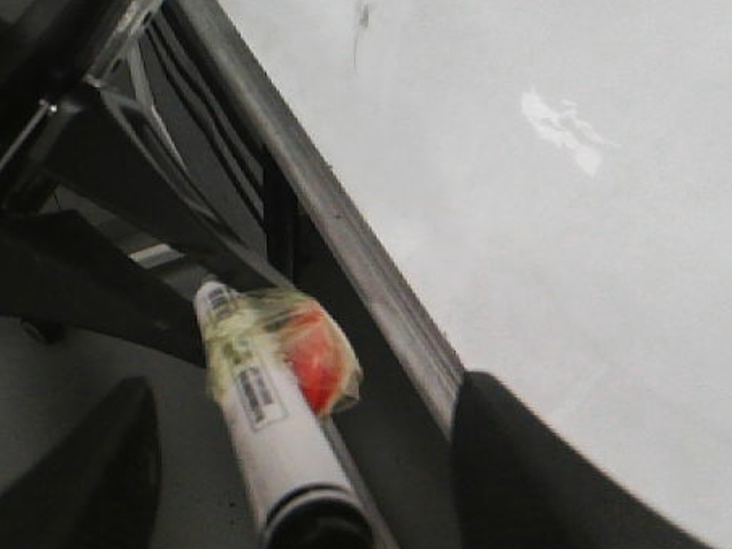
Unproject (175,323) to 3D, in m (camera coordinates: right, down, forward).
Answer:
(-0.046, 0.012, 0.191)

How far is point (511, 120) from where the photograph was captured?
287 mm

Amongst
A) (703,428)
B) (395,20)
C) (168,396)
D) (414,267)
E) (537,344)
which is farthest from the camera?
(168,396)

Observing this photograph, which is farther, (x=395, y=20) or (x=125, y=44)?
(x=395, y=20)

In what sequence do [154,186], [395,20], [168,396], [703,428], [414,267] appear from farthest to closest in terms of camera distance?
[168,396] → [395,20] → [414,267] → [703,428] → [154,186]

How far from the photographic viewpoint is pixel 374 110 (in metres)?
0.333

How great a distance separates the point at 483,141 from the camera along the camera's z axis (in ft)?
0.961

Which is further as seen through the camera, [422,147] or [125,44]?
[422,147]

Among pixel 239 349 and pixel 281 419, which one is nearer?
pixel 281 419

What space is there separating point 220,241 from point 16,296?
0.050m

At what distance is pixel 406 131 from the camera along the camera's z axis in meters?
0.319

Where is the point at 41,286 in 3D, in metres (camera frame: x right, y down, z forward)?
(-0.077, 0.003, 0.184)

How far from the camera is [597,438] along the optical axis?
252 millimetres

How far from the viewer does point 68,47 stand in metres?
0.186

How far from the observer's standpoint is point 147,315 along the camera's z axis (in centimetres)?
18.8

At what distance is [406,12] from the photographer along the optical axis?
328mm

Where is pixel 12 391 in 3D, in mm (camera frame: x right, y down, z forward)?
(-545, 180, 1208)

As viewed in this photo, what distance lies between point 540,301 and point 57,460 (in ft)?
0.676

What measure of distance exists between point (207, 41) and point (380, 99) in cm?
13.5

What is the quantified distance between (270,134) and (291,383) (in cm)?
24.4

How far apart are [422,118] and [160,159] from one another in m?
0.141

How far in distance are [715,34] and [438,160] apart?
4.05 inches

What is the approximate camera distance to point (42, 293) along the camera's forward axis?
184mm
